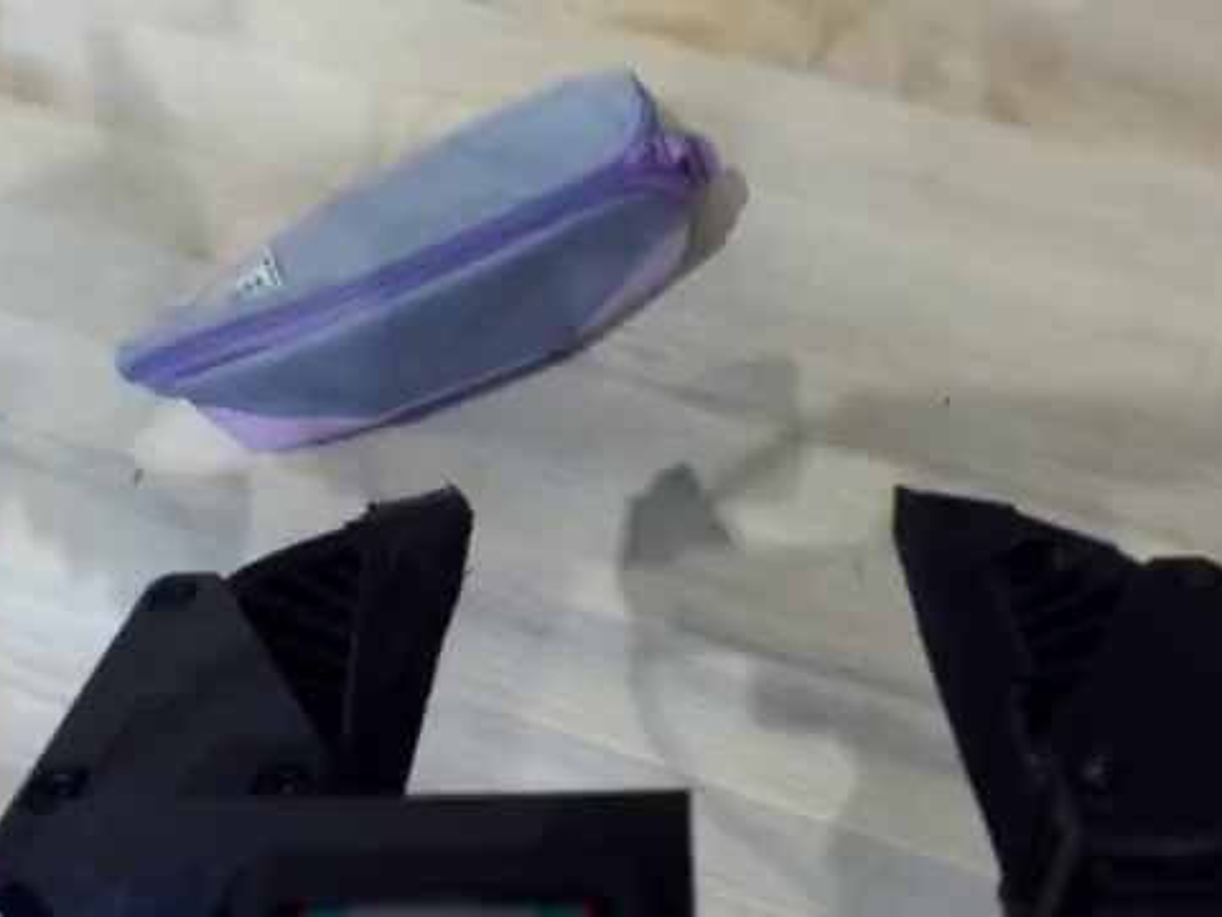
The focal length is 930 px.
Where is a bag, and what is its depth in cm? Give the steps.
Position in the image: (479, 258)
Edge pixels: (201, 409), (702, 141)
Size in pixels = √((702 - 201)² + (409 - 141)²) = 568 px
Physical size ≈ 19.7 cm
Distance from the camera = focal length · physical size / size in pixels = 930 · 19.7 / 568 = 32.3 cm
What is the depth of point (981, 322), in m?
0.363
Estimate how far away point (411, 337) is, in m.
0.319
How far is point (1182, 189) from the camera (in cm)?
35.2
